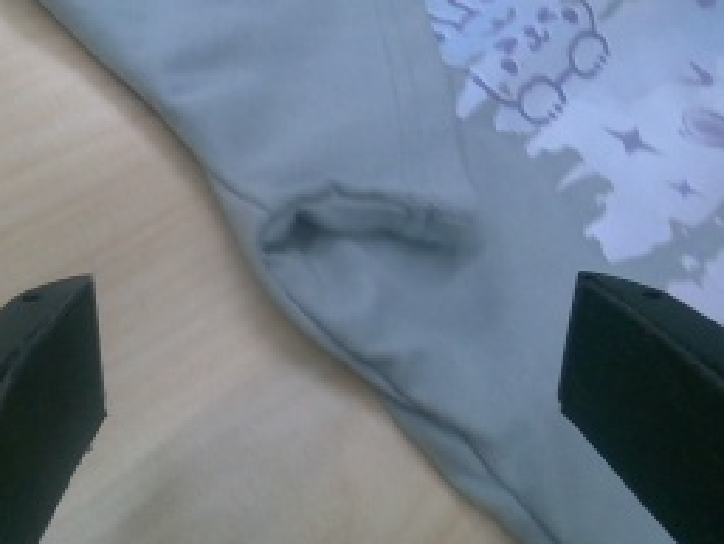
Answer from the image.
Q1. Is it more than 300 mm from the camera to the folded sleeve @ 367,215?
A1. no

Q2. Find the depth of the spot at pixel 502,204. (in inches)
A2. ~7.2 in

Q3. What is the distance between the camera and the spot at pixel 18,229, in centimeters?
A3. ~15.3 cm

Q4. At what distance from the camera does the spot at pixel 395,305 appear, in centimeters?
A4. ~15.4 cm

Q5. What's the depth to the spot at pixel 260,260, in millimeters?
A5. ~143 mm

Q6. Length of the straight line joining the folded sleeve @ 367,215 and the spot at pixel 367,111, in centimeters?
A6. ~5.1 cm

